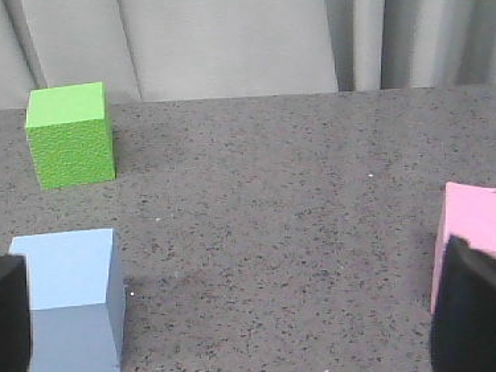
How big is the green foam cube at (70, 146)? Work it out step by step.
Actual size ≈ 8.1 cm
Edge pixels: (62, 87), (76, 182)
Size in pixels = √((76 - 62)² + (182 - 87)²) = 96 px
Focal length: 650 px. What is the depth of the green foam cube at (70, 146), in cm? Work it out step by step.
Depth = focal length × actual size / size in pixels = 650 × 8.1 / 96 = 54.8 cm
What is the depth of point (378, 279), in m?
0.43
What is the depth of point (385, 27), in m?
0.65
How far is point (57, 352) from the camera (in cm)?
36.2
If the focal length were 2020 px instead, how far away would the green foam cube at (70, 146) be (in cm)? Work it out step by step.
Depth = focal length × actual size / size in pixels = 2020 × 8.1 / 96 = 170.4 cm
